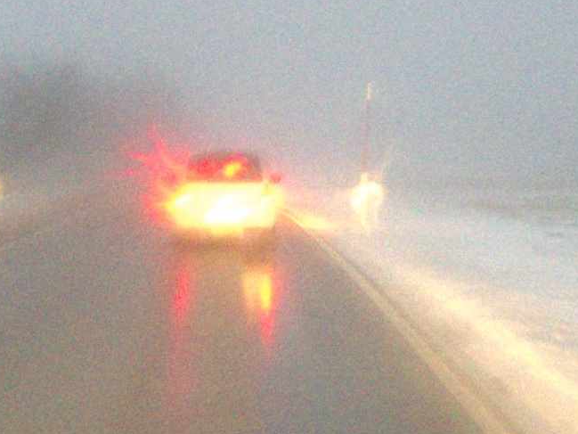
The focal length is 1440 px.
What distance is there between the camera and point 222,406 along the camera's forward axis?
830cm

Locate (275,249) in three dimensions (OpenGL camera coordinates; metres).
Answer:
(-0.21, -0.48, -21.80)

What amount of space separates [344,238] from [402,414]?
50.2 ft

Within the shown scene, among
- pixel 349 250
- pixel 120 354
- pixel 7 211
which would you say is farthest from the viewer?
pixel 7 211

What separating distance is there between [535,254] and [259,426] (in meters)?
14.0

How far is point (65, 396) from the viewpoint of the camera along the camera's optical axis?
864 cm

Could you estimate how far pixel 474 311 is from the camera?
1277cm

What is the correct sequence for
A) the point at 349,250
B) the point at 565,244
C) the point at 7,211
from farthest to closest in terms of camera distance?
the point at 7,211 → the point at 565,244 → the point at 349,250

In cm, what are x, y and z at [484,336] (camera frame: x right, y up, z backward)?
(156, -90, -1153)

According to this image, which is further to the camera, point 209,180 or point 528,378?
point 209,180

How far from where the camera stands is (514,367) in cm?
993

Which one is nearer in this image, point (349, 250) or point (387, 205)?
point (349, 250)

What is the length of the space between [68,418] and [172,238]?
13.7 meters

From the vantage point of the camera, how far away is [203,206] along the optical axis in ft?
70.6

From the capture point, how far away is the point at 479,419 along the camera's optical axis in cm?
811

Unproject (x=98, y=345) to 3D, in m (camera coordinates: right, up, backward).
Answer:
(-1.42, -0.91, -10.74)

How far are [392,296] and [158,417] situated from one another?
6.47 metres

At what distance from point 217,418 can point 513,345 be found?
3.60 meters

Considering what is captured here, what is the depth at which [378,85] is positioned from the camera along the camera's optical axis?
84.3ft

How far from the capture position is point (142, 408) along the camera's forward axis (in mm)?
8234

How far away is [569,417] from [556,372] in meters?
1.46

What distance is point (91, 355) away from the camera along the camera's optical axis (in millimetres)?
10262

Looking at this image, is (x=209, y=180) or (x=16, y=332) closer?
(x=16, y=332)
